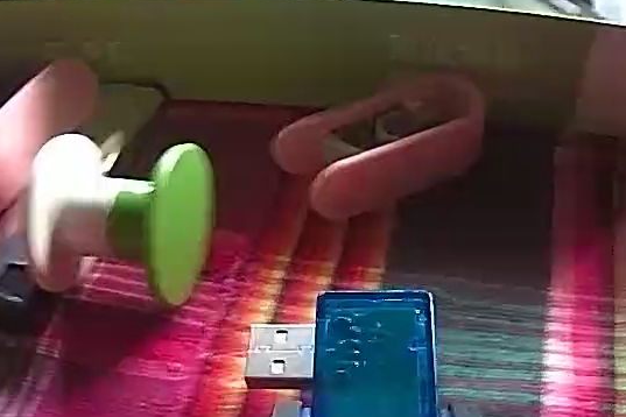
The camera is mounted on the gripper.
To fit around the pink clip near (x=356, y=175), the fingers should spread 1.0 inches.
The camera's distance to the pink clip near (x=356, y=175) comes out to 6.1 inches.
